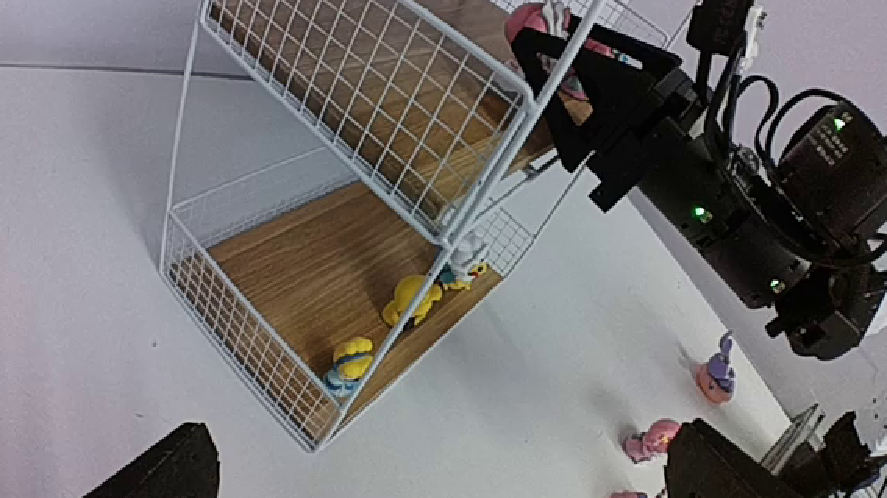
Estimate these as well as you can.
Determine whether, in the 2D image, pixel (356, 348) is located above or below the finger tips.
Above.
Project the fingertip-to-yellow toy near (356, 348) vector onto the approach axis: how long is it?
8.7 inches.
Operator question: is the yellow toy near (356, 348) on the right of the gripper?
No.
